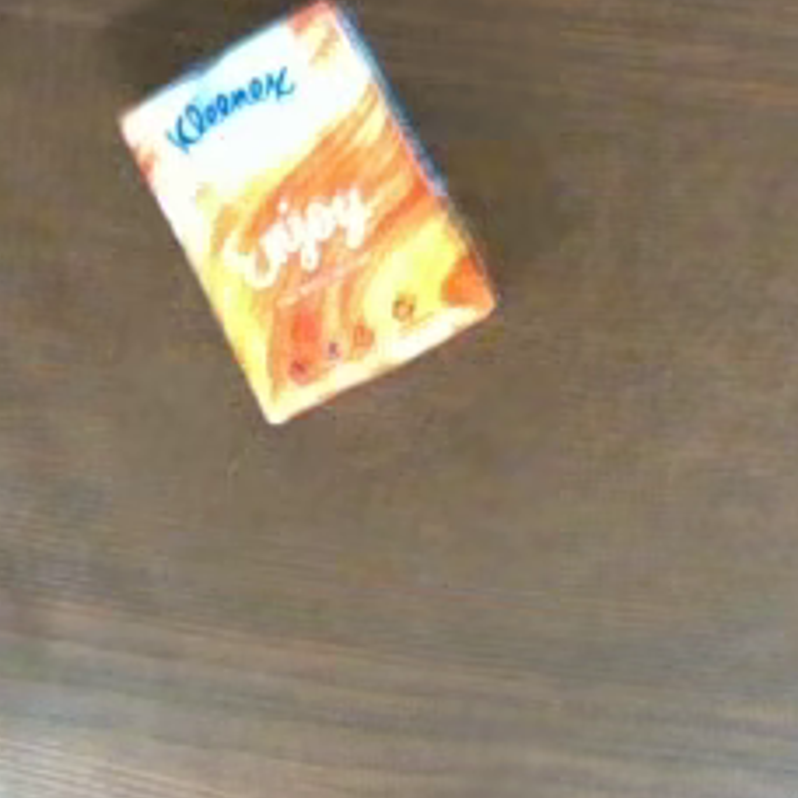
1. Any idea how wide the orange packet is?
~5.3 cm
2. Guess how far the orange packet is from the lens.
~23.6 cm
